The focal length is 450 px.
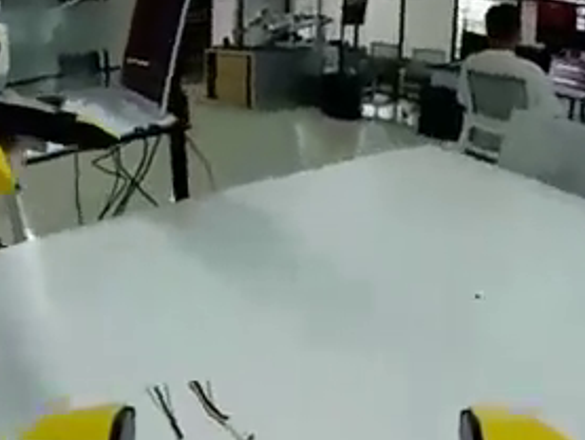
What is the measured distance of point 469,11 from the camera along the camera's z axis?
4806 mm

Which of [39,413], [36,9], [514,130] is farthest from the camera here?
[36,9]

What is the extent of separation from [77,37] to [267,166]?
3.642 meters

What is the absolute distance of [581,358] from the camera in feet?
1.413

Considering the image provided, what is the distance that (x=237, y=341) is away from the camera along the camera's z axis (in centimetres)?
46.5

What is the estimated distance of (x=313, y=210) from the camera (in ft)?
2.585

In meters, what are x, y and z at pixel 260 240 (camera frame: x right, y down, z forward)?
(-0.048, 0.031, 0.682)

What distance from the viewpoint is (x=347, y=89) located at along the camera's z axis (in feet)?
15.994

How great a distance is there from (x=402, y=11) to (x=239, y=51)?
2.056m

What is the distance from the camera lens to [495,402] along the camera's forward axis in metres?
0.383

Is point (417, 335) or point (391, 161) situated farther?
point (391, 161)

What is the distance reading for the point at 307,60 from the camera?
5054mm

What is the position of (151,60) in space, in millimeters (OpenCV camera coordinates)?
(-266, -301, 779)

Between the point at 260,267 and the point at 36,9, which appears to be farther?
the point at 36,9

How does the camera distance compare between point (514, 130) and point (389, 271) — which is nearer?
point (389, 271)

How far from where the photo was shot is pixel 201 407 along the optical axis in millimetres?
377

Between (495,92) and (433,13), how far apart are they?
344.7 centimetres

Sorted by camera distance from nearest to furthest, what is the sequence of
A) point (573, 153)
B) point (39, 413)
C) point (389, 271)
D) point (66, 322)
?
point (39, 413), point (66, 322), point (389, 271), point (573, 153)

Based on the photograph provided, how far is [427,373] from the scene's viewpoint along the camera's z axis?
16.78 inches

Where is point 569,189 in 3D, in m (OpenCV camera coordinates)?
(0.693, -0.077, 0.970)

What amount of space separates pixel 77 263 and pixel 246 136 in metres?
3.416

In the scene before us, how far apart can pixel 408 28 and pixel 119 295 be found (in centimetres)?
548.4

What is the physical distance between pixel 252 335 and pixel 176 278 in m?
0.152
